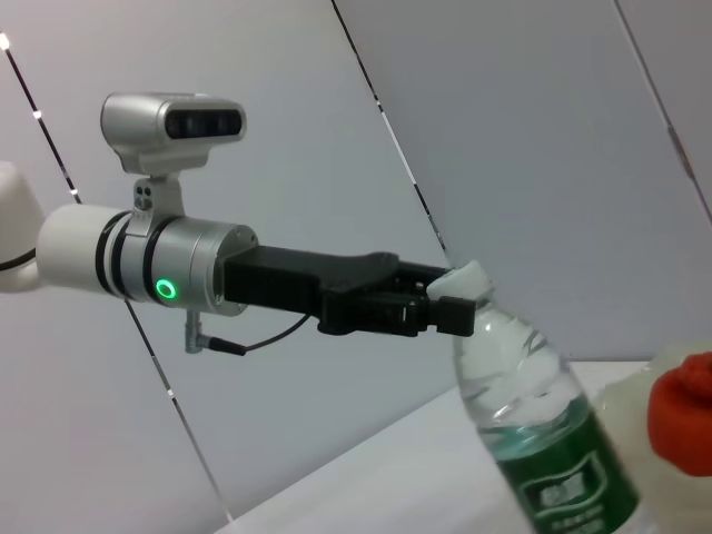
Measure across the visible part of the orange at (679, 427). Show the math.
True span ≈ 6.7 cm
Edges: (679, 366), (679, 468)
Span in the image = 468 - 366 = 102 px
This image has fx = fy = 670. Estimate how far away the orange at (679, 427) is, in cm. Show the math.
Distance = focal length · true span / span in the image = 670 · 6.7 / 102 = 44.0 cm
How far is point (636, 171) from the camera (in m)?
0.611
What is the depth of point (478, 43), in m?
0.709
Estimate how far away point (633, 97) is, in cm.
58.1
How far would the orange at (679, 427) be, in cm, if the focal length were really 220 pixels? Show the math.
Distance = focal length · true span / span in the image = 220 · 6.7 / 102 = 14.5 cm
